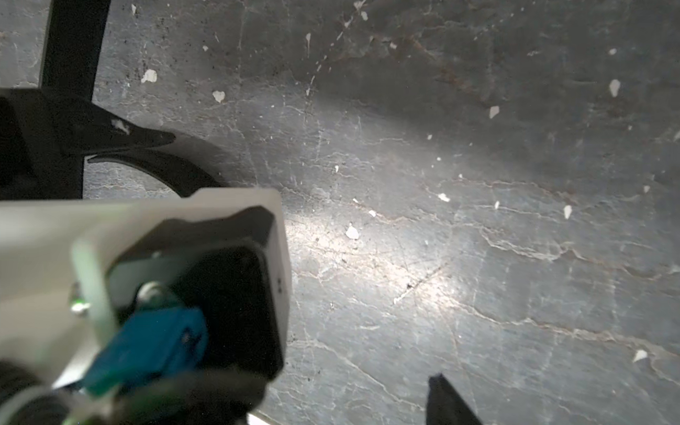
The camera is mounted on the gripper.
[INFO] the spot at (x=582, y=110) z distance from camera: 16.5 cm
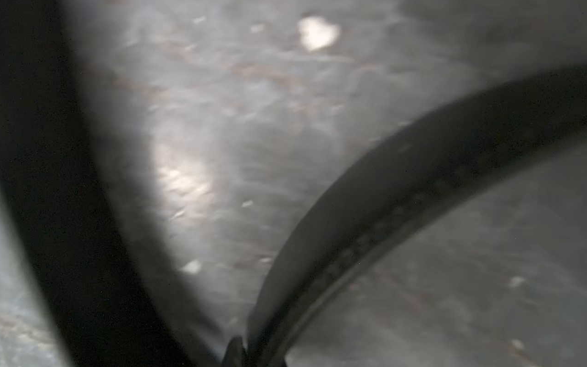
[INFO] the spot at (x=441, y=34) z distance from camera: 7.5 cm
